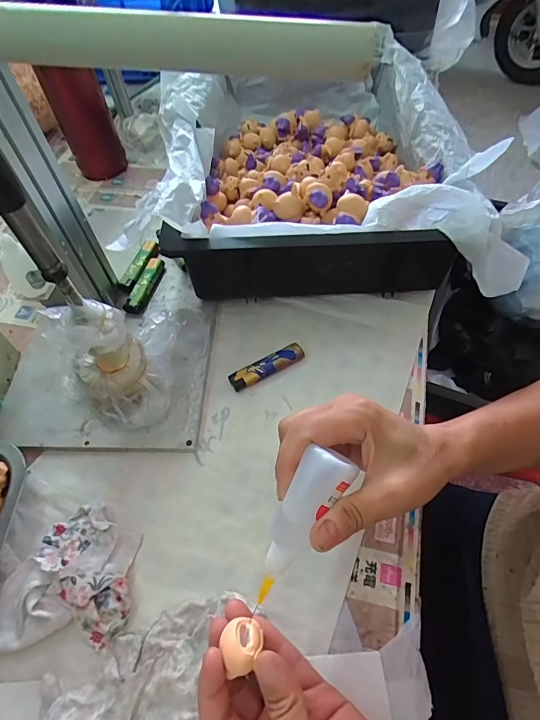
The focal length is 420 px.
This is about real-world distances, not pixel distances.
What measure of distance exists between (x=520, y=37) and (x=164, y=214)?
2.41 meters

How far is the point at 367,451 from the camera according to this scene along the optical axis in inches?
10.32

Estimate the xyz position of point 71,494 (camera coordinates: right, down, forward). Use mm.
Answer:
(-176, 120, 368)

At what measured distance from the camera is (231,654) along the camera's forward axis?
23.9 cm

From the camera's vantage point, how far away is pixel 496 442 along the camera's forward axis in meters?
0.30

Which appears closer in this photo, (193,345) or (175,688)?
(175,688)

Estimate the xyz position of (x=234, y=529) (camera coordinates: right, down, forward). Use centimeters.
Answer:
(-2.9, 14.1, 34.4)

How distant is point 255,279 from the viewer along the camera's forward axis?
0.45 metres

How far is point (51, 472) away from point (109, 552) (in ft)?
0.34

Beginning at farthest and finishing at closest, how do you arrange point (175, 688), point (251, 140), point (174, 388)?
point (251, 140), point (174, 388), point (175, 688)

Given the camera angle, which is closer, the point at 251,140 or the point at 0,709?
the point at 0,709

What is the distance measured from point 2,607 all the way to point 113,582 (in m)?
0.08

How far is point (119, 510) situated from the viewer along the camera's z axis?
1.167 ft

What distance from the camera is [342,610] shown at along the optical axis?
307 millimetres

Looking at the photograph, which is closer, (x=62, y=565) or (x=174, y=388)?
(x=62, y=565)

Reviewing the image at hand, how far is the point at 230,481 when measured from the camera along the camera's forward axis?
367 millimetres

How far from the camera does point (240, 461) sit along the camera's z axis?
0.38 meters

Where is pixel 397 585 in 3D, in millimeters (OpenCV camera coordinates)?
(97, 170, 314)

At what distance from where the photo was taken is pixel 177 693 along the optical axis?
0.875ft

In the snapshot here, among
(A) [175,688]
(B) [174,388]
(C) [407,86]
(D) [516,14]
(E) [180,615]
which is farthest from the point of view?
(D) [516,14]

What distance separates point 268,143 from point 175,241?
32.8 cm

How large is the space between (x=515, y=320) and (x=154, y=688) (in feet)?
2.20

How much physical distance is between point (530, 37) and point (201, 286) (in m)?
2.34
